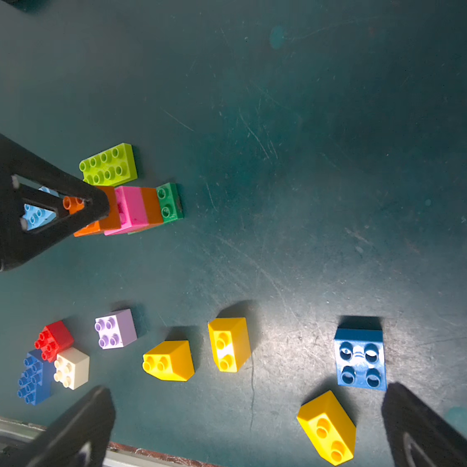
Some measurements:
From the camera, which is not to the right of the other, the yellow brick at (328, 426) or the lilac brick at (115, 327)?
the lilac brick
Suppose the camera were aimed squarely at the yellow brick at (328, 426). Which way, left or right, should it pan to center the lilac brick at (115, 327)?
left
